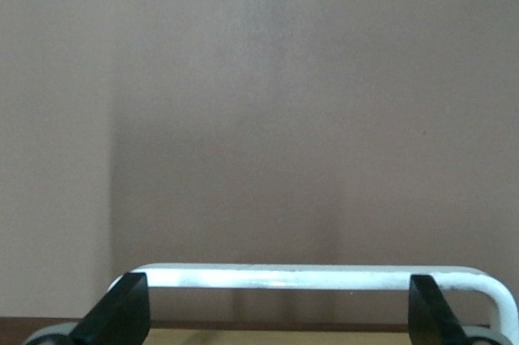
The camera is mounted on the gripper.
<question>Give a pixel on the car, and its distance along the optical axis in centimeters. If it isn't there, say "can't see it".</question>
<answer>can't see it</answer>
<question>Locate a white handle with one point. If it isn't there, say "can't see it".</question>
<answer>(314, 279)</answer>
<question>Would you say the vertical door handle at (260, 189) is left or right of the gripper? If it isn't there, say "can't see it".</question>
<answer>can't see it</answer>
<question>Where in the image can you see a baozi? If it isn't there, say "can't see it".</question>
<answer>can't see it</answer>
